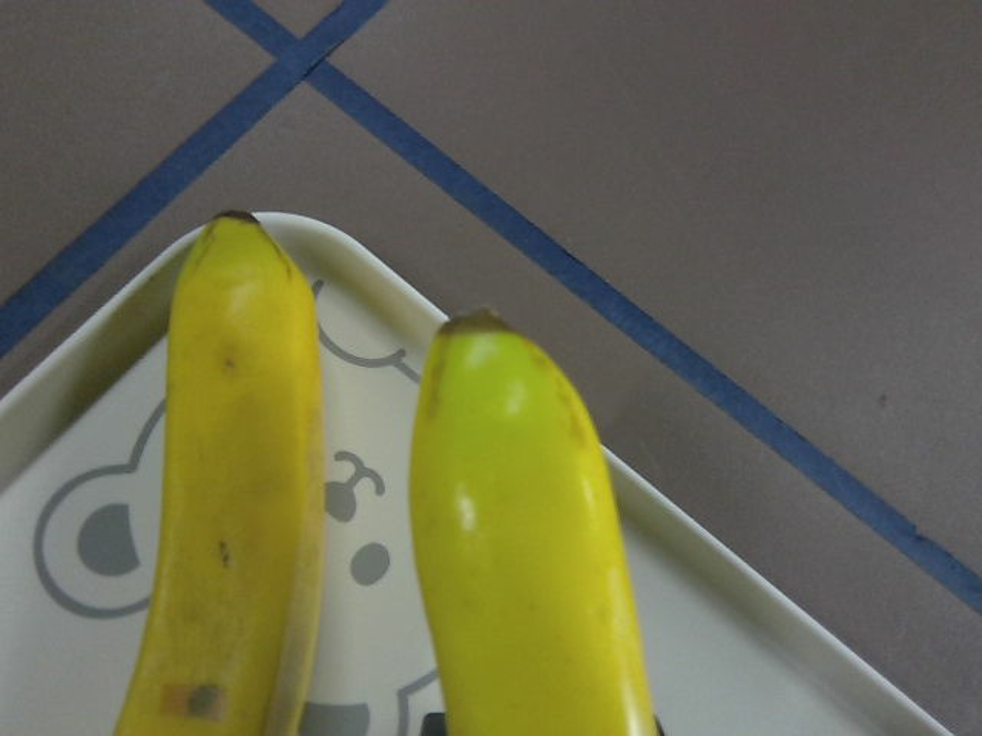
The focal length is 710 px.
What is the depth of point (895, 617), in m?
0.206
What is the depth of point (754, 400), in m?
0.214
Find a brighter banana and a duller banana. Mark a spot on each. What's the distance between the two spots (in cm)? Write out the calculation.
Brighter banana: pixel (522, 537), depth ≈ 11.3 cm
Duller banana: pixel (232, 491), depth ≈ 14.2 cm
Difference across the image ≈ 5.7 cm
Depth difference = 14.2 - 11.3 = 2.9 cm
Straight-line distance = √(difference across the image² + depth difference²) = √(5.7² + 2.9²) = 6.4 cm
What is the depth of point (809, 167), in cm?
24.0
